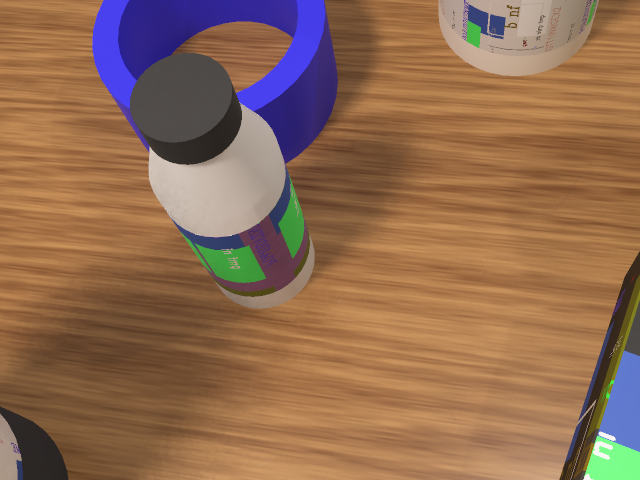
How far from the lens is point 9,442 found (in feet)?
0.931

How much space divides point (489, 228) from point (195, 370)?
0.133m

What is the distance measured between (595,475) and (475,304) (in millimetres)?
103

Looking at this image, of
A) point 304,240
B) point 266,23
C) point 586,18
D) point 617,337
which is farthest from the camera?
point 266,23

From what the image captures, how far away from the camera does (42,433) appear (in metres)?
0.325

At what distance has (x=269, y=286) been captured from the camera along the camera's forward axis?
32.0cm

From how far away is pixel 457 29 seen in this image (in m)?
0.361

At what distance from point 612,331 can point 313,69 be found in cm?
15.2

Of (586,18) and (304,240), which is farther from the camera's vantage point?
(586,18)

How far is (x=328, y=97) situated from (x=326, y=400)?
13.1 centimetres

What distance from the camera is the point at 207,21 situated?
0.398 metres

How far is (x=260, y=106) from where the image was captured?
1.060 feet

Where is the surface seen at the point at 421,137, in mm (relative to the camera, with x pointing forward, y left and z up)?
(363, -44, 45)

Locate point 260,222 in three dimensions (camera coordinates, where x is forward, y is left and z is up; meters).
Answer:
(0.274, 0.020, 0.006)

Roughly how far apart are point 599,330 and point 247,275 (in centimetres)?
13.7

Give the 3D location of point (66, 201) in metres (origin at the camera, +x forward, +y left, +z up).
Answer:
(0.373, 0.114, 0.017)

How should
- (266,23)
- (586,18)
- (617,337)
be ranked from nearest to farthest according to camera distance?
(617,337) < (586,18) < (266,23)

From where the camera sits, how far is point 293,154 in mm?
364

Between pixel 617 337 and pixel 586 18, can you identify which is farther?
pixel 586 18

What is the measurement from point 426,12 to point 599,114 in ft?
0.307

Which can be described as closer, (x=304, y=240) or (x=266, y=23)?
(x=304, y=240)

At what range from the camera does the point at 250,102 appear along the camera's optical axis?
12.77 inches

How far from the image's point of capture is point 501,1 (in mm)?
327
